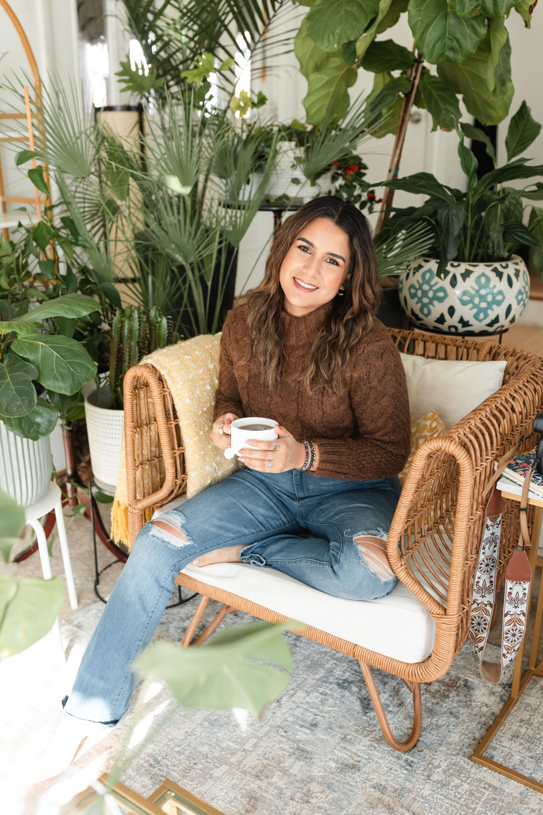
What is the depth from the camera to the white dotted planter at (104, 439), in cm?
175.9
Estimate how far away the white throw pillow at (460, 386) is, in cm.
162.6
